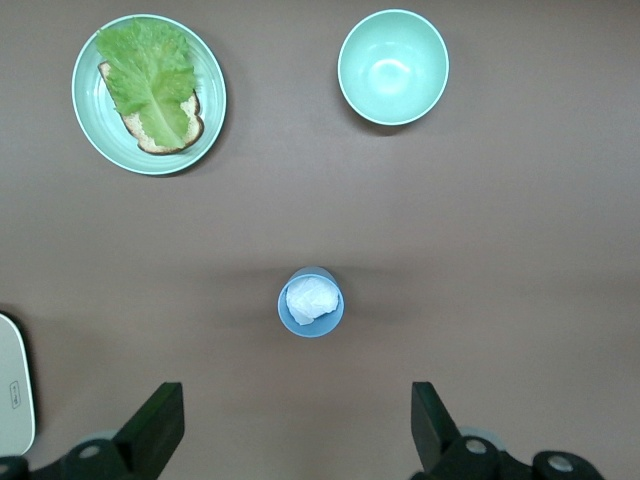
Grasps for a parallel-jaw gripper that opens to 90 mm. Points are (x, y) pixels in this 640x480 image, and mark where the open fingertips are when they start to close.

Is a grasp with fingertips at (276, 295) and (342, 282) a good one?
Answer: Yes

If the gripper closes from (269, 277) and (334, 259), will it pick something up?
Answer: No

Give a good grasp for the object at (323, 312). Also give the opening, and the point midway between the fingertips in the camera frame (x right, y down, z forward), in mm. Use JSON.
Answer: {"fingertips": [[277, 300], [341, 280]], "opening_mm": 90, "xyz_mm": [-19, 61, 520]}

